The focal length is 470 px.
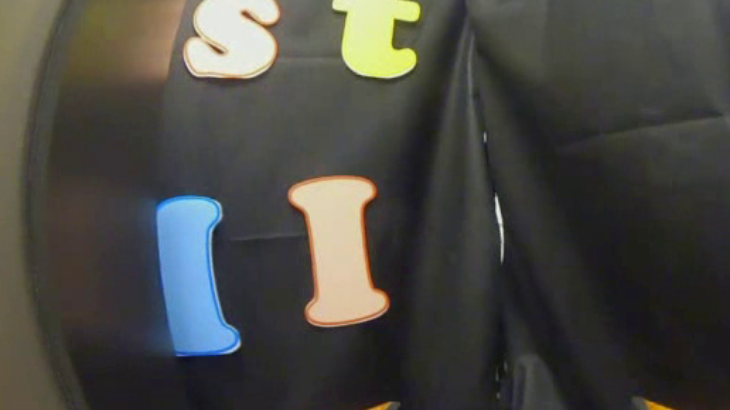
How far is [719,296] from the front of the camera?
0.39 m

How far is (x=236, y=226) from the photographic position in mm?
807

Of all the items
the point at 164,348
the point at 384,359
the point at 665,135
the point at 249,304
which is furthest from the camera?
the point at 384,359

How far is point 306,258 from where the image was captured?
2.800 feet

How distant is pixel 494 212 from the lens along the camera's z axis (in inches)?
34.69

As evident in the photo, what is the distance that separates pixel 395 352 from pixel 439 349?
94mm

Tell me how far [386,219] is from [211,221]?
353 mm

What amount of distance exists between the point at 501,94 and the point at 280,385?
772mm

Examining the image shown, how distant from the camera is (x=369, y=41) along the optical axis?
0.94 m

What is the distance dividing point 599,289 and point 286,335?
56.6cm

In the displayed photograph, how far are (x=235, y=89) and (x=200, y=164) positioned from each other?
0.17 meters

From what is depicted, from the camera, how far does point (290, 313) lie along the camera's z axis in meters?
0.83

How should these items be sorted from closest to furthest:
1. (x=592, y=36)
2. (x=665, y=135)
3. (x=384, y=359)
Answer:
(x=665, y=135) < (x=592, y=36) < (x=384, y=359)

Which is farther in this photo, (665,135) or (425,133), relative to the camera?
(425,133)

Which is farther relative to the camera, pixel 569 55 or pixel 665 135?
pixel 569 55

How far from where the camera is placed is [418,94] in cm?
96.0

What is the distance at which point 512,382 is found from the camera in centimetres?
83.7

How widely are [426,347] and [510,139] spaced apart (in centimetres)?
50.7

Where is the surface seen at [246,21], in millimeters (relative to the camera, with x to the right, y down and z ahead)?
(-266, -406, 836)

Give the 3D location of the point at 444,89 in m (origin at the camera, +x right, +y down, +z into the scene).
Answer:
(0.168, -0.294, 0.978)

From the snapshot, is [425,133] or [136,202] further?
[425,133]

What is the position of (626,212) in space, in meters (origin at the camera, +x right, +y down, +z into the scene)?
(0.342, 0.010, 0.526)

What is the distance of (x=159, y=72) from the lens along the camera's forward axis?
50.8cm
